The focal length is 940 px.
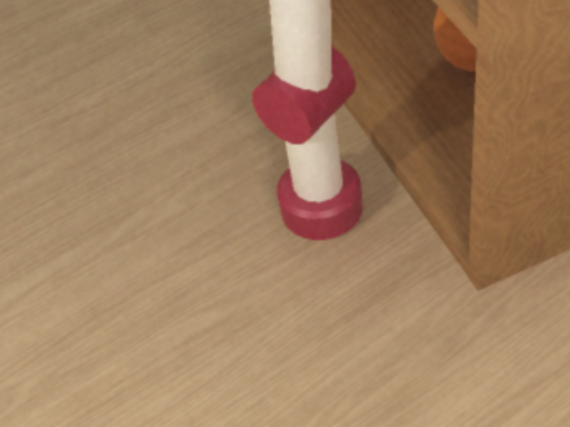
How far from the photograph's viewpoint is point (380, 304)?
0.730m

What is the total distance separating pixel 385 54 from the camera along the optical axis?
0.903 m

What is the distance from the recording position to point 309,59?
652mm

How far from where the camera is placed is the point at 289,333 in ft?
2.374

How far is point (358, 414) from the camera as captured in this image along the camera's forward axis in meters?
0.669

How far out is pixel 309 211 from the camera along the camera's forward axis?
0.757 metres

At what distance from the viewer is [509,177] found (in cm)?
64.2

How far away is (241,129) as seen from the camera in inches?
34.69

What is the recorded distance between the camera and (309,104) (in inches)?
26.47
